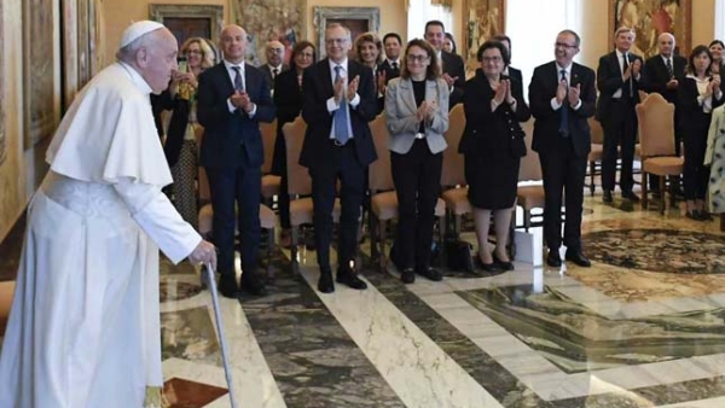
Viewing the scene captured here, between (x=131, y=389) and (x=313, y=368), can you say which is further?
(x=313, y=368)

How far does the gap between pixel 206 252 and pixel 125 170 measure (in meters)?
0.40

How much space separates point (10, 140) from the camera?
5102 millimetres

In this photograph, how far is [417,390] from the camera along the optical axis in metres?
4.08

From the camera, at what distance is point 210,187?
5.74 metres

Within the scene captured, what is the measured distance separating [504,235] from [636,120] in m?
3.89

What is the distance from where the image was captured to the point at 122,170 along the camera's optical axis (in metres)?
2.76

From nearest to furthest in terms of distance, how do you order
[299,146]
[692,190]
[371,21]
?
[299,146] → [692,190] → [371,21]

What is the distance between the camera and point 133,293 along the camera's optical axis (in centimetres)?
304

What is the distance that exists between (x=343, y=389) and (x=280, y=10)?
16.6 meters

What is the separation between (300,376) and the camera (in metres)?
4.30

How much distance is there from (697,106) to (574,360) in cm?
508

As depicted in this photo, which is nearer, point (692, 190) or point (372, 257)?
point (372, 257)

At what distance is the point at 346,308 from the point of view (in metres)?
5.53

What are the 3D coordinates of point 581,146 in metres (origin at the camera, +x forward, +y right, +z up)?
(6.42, 1.69, 0.44)

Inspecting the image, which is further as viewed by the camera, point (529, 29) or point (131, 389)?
point (529, 29)

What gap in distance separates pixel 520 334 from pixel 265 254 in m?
2.89

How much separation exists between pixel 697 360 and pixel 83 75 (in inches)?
316

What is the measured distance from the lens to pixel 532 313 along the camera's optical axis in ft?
17.7

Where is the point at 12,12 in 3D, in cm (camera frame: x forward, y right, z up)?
(496, -208, 114)

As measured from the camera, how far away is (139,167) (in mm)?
2797

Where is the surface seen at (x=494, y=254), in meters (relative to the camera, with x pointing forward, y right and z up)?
(6.63, 1.05, -0.40)

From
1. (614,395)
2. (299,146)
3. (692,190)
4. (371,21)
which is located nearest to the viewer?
(614,395)
